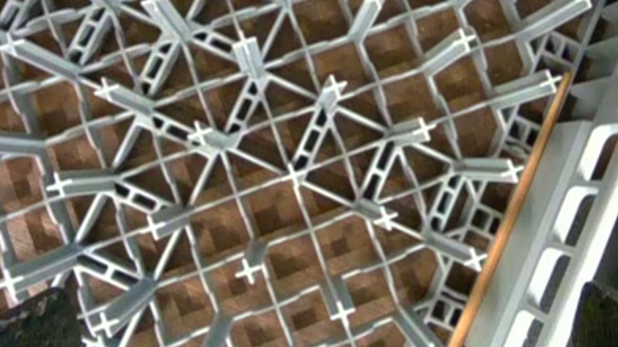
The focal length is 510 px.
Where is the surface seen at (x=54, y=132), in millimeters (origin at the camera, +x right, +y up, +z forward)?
(-171, 28, 347)

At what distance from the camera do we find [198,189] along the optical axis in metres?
0.343

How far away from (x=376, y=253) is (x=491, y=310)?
8.2 cm

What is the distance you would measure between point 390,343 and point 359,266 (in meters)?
0.057

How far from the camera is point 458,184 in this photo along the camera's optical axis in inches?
13.74

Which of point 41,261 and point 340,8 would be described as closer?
point 41,261

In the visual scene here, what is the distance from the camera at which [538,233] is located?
312 millimetres

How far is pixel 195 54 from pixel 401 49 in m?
0.143

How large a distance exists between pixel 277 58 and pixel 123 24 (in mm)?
107

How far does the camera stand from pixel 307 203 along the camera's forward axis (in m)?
0.351

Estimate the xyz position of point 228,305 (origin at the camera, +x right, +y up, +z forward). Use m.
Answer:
(-0.054, -0.088, 0.354)

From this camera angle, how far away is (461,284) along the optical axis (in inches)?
13.94

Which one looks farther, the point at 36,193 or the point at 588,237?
the point at 36,193

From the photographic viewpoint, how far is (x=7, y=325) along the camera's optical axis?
0.262 ft

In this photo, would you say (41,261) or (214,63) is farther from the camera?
(214,63)

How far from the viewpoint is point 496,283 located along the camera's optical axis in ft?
1.100

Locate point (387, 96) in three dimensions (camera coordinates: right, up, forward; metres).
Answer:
(0.055, 0.054, 0.353)

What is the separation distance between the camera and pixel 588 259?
265 millimetres

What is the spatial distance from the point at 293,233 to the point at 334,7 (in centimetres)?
16.0

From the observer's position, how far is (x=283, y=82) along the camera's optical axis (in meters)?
0.343
